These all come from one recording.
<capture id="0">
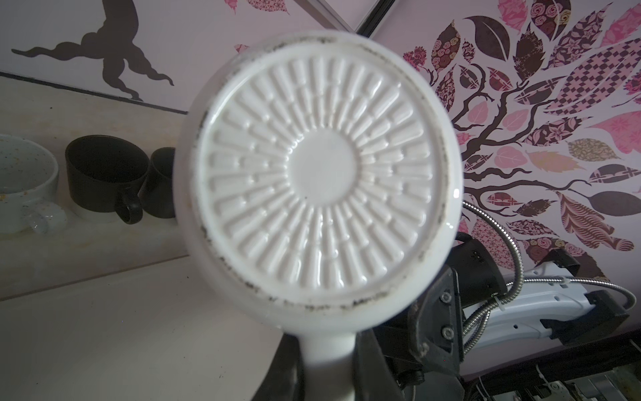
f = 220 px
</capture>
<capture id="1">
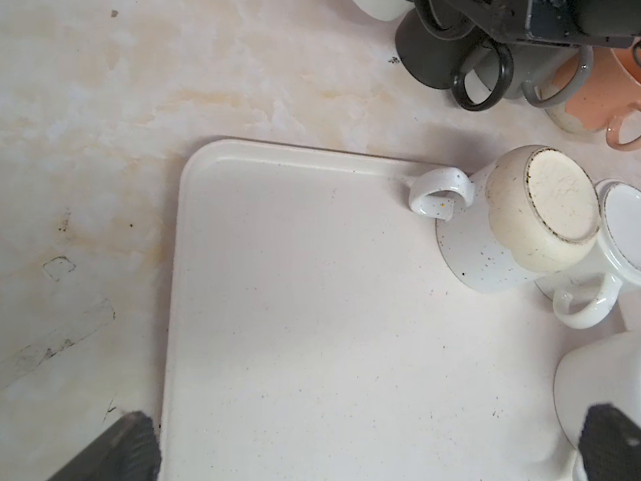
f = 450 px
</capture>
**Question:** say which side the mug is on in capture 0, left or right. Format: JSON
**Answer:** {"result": "left"}

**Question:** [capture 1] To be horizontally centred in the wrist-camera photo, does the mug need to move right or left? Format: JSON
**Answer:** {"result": "left"}

